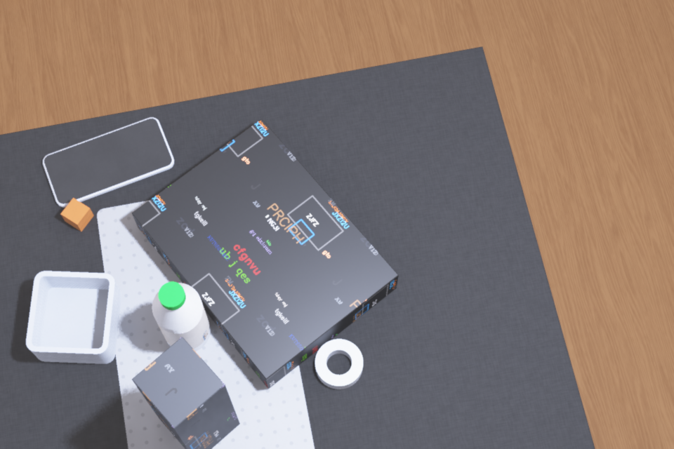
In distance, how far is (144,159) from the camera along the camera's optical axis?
5.165 ft

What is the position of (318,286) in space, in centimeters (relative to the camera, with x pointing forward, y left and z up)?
(146.3, 2.3, -7.6)

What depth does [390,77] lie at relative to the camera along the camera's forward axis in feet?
5.33

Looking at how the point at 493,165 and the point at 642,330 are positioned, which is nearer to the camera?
the point at 493,165

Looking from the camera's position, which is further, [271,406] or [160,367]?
[271,406]

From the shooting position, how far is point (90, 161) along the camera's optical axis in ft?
5.16

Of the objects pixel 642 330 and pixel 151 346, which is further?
pixel 642 330

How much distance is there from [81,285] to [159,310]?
0.564 feet

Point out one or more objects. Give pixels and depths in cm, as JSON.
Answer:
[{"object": "box", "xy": [187, 397], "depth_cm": 125.1}, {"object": "bin", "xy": [74, 317], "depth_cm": 150.3}]

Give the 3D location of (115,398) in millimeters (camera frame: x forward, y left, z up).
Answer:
(1473, 272, -214)

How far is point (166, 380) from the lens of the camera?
49.50 inches

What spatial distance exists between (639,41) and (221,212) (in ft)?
4.92

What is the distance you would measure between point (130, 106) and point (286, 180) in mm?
1199

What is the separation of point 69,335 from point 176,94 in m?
1.22

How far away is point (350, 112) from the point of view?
1608mm

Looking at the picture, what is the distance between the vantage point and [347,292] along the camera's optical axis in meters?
1.46

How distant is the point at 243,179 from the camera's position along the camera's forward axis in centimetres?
151.2

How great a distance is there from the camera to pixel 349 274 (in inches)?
57.83
